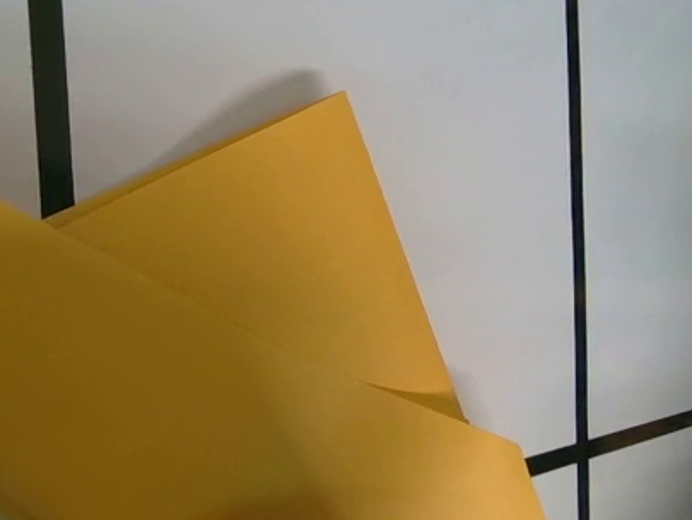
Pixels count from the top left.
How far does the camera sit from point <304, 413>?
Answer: 9.2 centimetres
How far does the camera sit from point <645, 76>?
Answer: 15.3 centimetres
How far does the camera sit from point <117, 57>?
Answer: 8.4 centimetres
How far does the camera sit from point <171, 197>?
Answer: 8.5 centimetres
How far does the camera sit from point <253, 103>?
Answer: 9.5 centimetres
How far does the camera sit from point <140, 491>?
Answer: 8.0 centimetres
